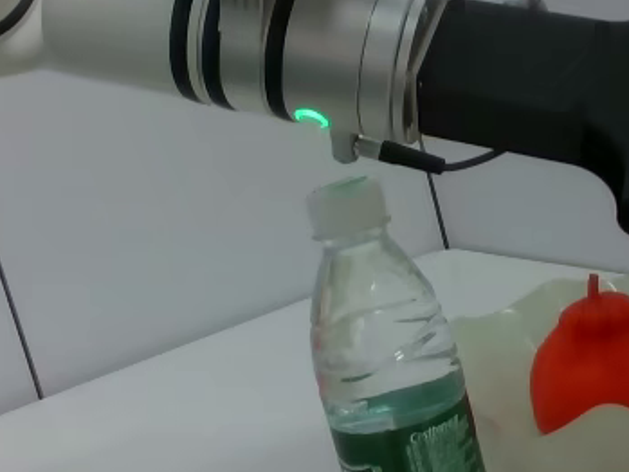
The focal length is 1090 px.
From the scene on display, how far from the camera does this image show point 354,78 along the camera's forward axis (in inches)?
14.26

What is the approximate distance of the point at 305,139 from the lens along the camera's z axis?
99.4 centimetres

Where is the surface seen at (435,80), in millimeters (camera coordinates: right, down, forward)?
(40, -52, 359)

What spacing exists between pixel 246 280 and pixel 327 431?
1.086 ft

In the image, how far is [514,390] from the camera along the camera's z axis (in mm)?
598

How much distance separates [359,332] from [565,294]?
0.776 ft

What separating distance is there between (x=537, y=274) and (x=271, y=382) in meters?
0.245

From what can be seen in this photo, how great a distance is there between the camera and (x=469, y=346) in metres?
0.611

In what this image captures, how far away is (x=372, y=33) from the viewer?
1.172ft

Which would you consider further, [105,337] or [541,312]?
[105,337]

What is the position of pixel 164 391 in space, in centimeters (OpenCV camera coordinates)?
(-11.4, 11.9, 83.9)

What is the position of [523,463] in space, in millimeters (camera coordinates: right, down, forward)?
(94, 103, 496)

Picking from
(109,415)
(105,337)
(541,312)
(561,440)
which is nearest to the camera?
(561,440)

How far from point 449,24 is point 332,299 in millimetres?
128

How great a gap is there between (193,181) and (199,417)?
0.867 feet

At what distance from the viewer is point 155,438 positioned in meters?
0.740

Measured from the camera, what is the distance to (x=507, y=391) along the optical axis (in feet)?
1.963

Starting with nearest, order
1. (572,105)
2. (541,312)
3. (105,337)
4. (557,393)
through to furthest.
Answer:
(572,105) → (557,393) → (541,312) → (105,337)

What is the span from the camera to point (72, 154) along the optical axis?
91.6 centimetres

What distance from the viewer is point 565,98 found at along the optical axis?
0.344 m

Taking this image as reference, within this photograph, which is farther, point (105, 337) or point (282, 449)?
point (105, 337)

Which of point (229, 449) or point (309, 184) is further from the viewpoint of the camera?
point (309, 184)

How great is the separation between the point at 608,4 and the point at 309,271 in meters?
0.382
